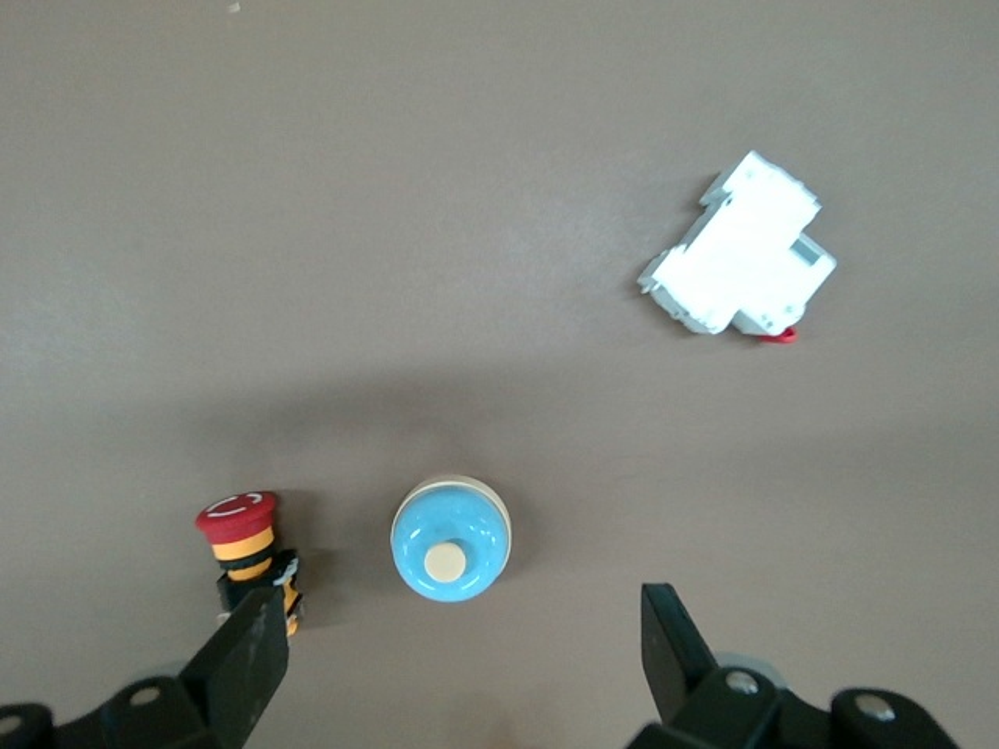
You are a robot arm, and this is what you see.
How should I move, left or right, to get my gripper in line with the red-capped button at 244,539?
Left

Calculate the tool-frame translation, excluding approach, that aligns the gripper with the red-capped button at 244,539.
Left: 116 millimeters, then down: 36 millimeters

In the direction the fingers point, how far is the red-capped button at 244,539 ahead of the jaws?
Roughly 132 millimeters

